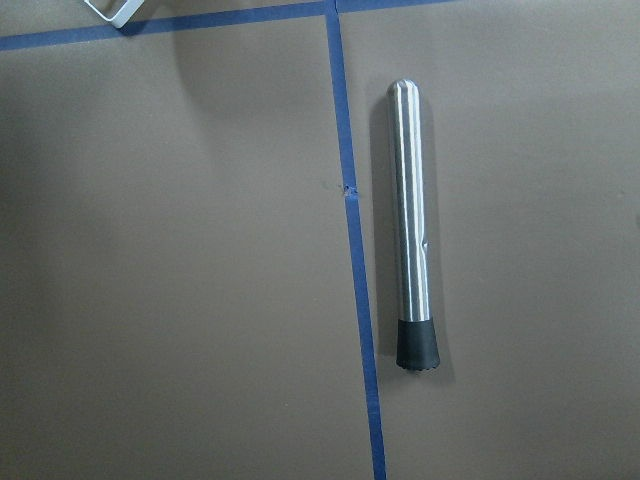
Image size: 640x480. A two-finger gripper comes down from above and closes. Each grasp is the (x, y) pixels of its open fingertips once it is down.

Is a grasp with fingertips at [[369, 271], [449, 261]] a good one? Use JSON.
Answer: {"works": true}

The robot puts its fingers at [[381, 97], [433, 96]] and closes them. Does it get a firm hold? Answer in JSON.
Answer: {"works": false, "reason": "off_balance"}

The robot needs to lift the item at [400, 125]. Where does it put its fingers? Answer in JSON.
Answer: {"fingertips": [[378, 226], [437, 223]]}

